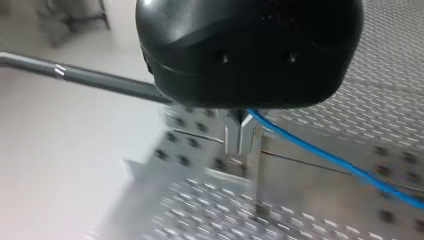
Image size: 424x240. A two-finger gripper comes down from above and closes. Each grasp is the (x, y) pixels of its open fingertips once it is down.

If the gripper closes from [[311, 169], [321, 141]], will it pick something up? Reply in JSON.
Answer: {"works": true}

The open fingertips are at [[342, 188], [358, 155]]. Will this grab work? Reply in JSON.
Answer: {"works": true}

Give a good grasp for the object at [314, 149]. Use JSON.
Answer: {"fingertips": [[339, 177], [344, 157]]}

